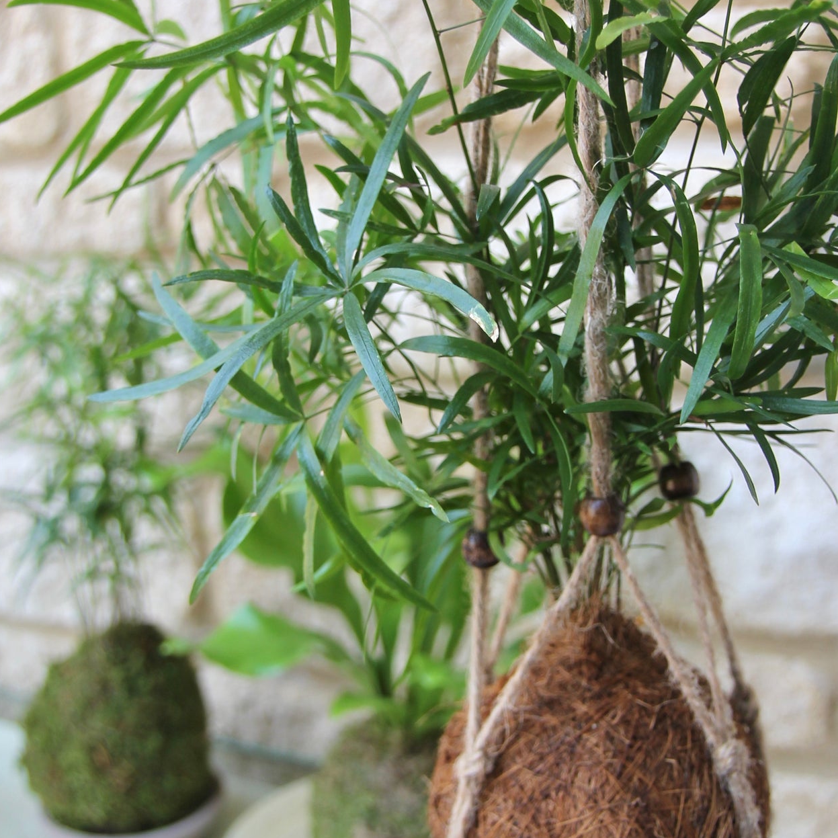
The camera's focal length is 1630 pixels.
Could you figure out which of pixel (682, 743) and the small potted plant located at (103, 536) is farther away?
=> The small potted plant located at (103, 536).
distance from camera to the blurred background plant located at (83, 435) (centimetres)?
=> Depth: 92.0 centimetres.
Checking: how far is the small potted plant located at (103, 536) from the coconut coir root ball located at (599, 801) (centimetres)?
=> I'd say 36.1 centimetres.
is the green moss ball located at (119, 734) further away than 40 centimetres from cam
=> Yes.
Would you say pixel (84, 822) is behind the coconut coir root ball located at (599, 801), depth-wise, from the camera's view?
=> Yes.
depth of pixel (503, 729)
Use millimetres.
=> The depth is 607 millimetres.
